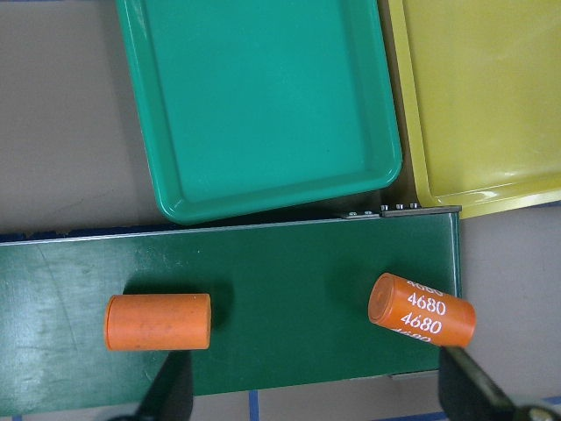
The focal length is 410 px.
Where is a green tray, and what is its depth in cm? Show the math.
Location: (266, 103)
Opposite edges: (139, 114), (386, 70)
Span in the image = √((386 − 139)² + (114 − 70)²) = 251 px
Real span ≈ 24.9 cm
Distance from the camera = focal length × real span / span in the image = 410 × 24.9 / 251 = 40.7 cm
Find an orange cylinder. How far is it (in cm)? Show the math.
Location: (427, 315)
Opposite edges: (414, 337), (430, 289)
Span in the image = √((430 − 414)² + (337 − 289)²) = 51 px
Real span ≈ 4.4 cm
Distance from the camera = focal length × real span / span in the image = 410 × 4.4 / 51 = 35.4 cm
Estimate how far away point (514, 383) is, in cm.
47.6
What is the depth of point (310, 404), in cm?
45.1
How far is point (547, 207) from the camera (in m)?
0.47
